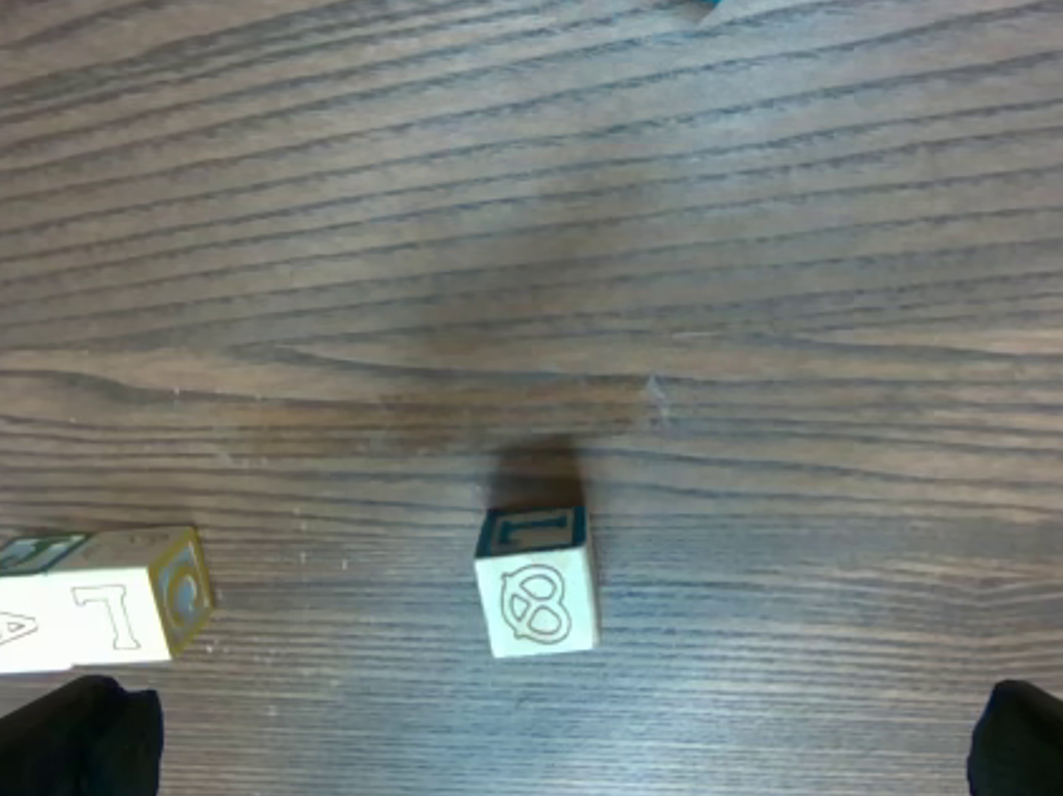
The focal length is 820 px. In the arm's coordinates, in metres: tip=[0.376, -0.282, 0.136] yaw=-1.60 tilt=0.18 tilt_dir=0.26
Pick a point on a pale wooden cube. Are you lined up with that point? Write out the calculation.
Pale wooden cube: pixel (535, 547)
Where the gripper would land: (556, 416)
Error right in the picture ≈ -0.004 m
Error up in the picture ≈ -0.028 m
Picture right, in the arm's axes = (cos(yaw), sin(yaw)) = (cos(-1.60), sin(-1.60)) = (-0.029, -1.000)
Picture up, in the arm's axes = (-sin(yaw), cos(yaw)) = (1.000, -0.029)
Move = error right × picture right + error up × picture up = -0.004 × (-0.029, -1.000) + (-0.028) × (1.000, -0.029) = (-0.028, 0.005) m
Goal = tip + move = (0.376, -0.282) + (-0.028, 0.005) = (0.348, -0.277) m
Distance to move = √((-0.028)² + 0.005²) = 0.028 m
Lined up (within 0.02 m)? 0.028 ≥ 0.02, so no
